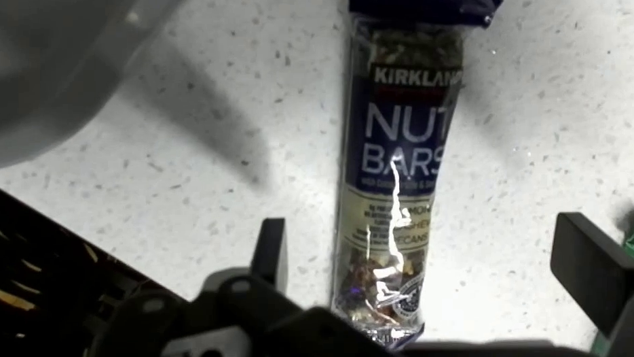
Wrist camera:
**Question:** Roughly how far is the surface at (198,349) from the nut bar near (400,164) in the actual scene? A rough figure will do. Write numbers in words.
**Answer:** nine centimetres

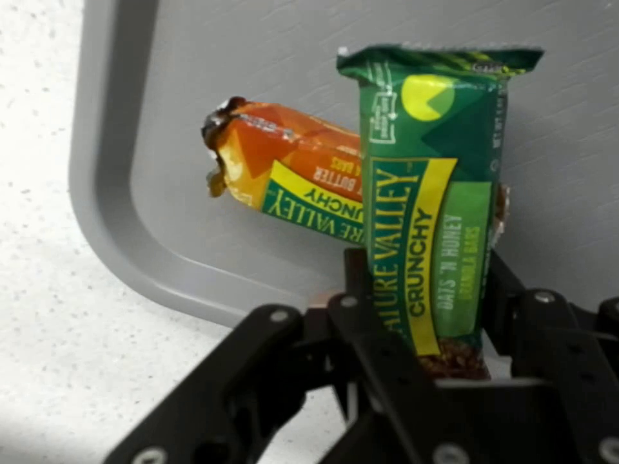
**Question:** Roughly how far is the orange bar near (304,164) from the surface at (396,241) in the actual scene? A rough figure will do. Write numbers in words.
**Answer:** six centimetres

